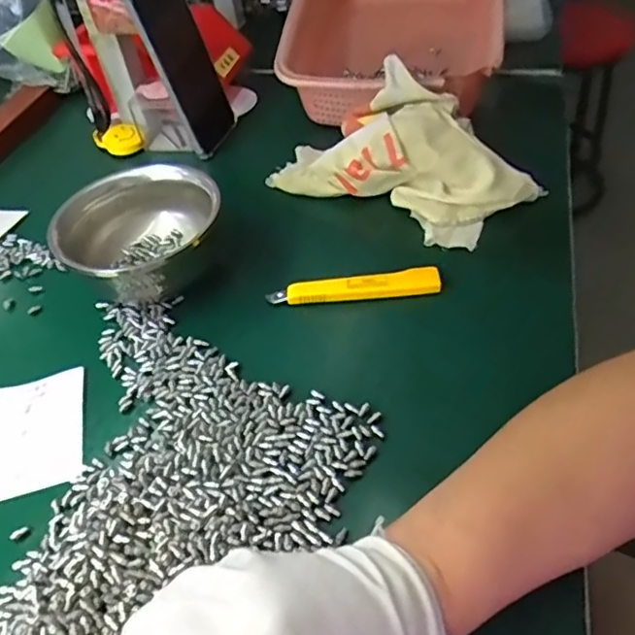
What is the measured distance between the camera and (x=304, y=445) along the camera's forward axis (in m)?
0.360

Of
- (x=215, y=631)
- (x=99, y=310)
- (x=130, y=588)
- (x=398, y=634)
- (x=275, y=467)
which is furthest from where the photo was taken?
(x=99, y=310)

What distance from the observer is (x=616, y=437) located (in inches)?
11.52

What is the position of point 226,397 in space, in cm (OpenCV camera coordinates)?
(-6.0, 5.3, 39.2)

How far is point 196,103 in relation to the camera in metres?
0.598

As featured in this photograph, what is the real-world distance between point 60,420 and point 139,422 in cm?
5.6

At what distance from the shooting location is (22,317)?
0.473 metres

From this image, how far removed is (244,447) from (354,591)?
15.9 cm

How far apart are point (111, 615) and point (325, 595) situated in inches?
5.73

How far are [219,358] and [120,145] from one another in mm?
325

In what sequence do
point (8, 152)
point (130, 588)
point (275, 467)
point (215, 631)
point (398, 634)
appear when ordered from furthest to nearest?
point (8, 152)
point (275, 467)
point (130, 588)
point (398, 634)
point (215, 631)

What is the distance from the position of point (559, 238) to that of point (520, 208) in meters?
0.040

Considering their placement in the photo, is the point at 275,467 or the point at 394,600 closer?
the point at 394,600

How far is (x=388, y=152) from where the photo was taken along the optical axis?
0.489 metres

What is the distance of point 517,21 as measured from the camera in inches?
32.03

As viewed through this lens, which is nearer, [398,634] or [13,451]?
[398,634]

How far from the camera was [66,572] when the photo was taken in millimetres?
312

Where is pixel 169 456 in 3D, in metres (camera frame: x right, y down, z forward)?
(-0.091, 0.085, 0.361)

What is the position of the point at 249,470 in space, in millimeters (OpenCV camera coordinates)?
(-41, 91, 352)

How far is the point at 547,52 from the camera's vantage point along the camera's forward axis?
0.621 meters

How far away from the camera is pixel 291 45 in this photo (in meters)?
0.612

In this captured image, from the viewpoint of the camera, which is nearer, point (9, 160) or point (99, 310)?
point (99, 310)

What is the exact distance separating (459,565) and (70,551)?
8.24 inches
